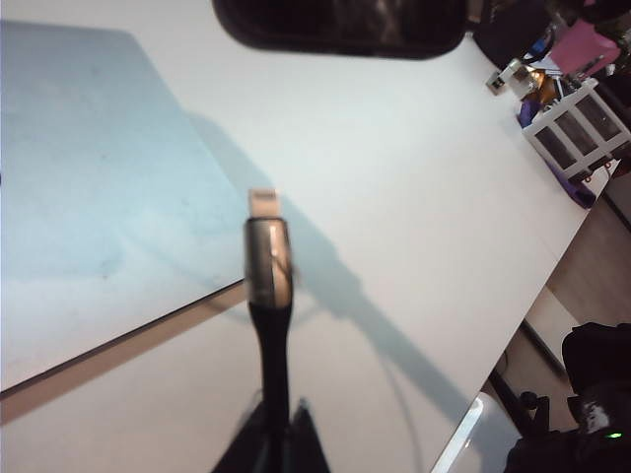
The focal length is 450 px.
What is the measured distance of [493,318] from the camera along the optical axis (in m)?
0.516

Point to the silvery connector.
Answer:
(268, 258)

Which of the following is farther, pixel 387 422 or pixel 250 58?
pixel 250 58

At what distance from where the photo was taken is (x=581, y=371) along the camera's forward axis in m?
1.317

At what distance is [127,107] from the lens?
32.1cm

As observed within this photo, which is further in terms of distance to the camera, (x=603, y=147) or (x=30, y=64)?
(x=603, y=147)

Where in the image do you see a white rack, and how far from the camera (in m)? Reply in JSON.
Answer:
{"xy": [578, 122], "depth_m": 0.947}

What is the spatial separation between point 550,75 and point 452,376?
1116 millimetres

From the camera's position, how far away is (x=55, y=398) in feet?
0.720

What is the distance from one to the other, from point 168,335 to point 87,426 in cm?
6.4

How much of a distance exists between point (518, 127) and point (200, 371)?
0.967 metres

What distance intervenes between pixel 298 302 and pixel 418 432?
140 millimetres

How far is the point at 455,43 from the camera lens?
0.142 metres

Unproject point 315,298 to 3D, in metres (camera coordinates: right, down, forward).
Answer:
(-0.007, 0.049, 0.362)

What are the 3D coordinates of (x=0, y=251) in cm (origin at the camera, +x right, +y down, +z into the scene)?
(-15.9, 0.7, 22.1)

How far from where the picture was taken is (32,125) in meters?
0.268

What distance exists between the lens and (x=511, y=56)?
1.195 metres

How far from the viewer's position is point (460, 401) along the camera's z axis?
0.406 metres

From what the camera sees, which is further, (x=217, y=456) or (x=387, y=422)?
(x=387, y=422)
